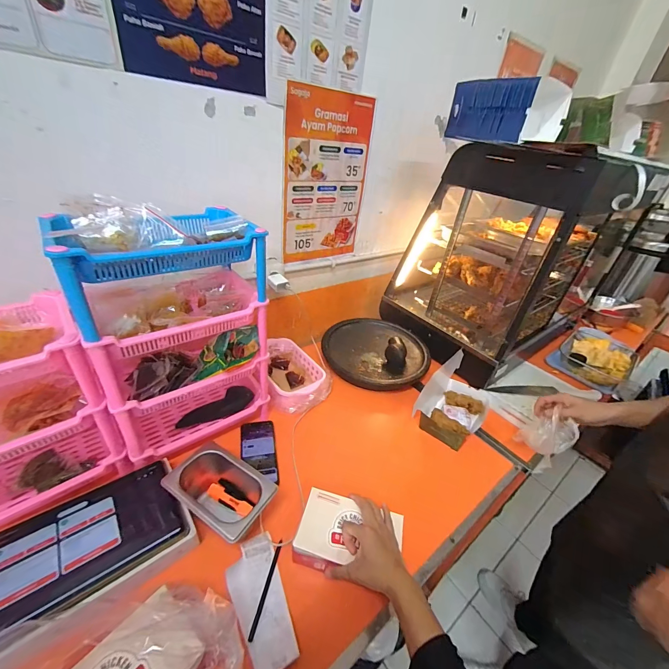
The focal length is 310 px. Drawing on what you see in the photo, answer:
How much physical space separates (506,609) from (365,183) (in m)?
1.643

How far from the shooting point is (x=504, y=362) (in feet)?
2.984

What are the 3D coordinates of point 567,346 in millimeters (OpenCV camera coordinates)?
(914, 46, 1217)

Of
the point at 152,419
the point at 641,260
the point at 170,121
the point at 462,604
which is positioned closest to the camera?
the point at 170,121

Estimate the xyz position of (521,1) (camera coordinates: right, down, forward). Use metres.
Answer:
(0.613, -1.091, 1.015)

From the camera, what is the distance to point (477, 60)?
105.7 cm

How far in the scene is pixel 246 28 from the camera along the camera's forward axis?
25.39 inches

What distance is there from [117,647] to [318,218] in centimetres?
99.5

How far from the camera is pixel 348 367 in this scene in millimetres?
943

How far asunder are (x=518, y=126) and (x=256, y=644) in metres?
1.033

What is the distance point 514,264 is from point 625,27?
1745 millimetres

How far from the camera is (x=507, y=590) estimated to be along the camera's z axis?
47.18 inches

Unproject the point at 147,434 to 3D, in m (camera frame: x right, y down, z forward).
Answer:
(-0.419, 0.223, 0.694)

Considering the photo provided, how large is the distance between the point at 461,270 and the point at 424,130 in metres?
0.537

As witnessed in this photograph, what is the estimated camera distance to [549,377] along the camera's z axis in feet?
3.449

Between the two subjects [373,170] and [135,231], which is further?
[373,170]

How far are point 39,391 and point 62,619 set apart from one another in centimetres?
37.1

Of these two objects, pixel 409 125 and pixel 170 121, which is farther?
pixel 409 125

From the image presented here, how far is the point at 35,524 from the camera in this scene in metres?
0.500

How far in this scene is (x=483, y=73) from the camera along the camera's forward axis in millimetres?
1104

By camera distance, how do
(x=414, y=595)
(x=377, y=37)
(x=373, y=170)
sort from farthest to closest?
(x=373, y=170), (x=377, y=37), (x=414, y=595)

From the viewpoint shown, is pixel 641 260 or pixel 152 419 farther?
pixel 641 260

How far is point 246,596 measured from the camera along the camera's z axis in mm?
490
